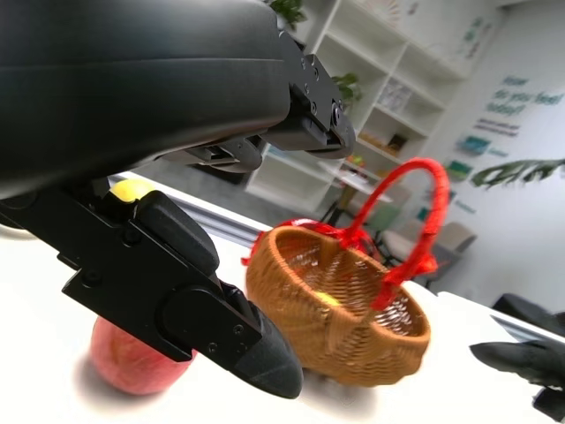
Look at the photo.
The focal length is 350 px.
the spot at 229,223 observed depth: 56.4 cm
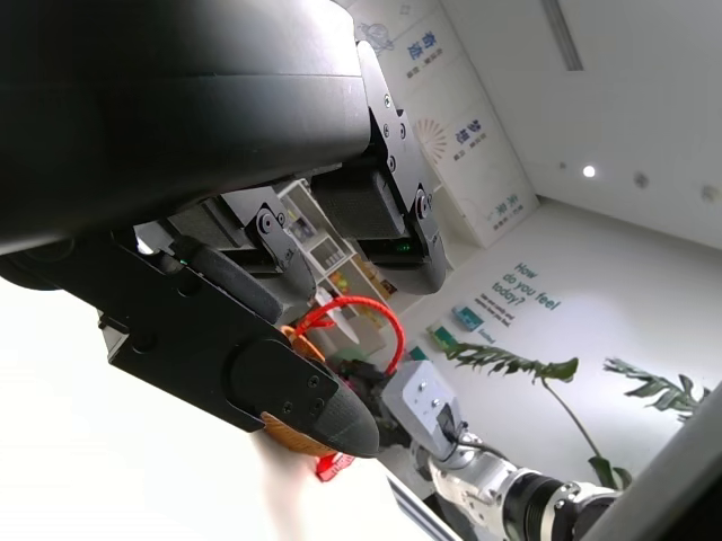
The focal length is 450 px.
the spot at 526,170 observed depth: 391.9 cm
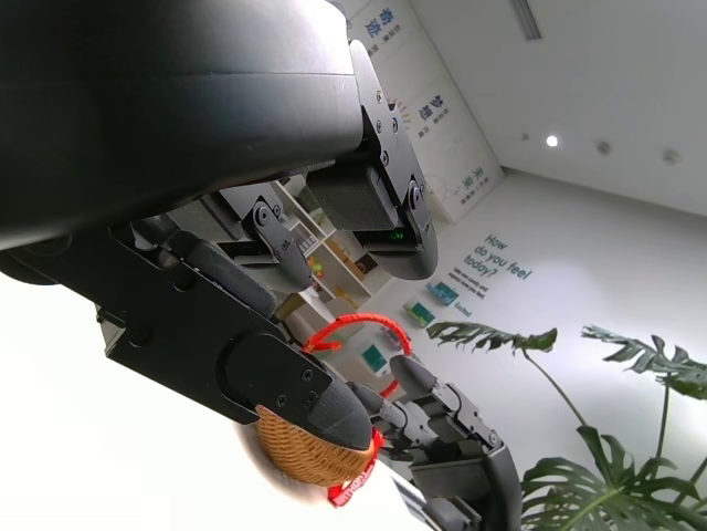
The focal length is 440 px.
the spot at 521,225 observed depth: 352.9 cm
